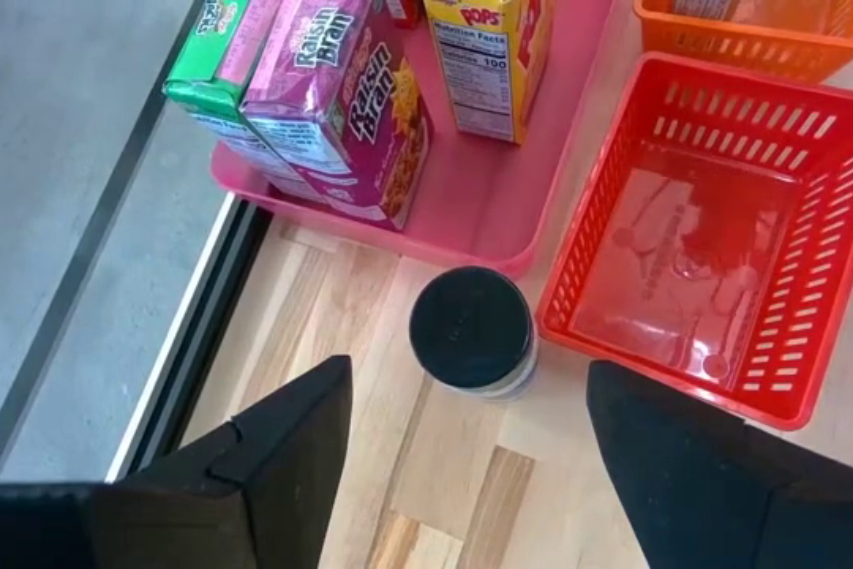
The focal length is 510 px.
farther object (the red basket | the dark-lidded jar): the red basket
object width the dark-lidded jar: 45 mm
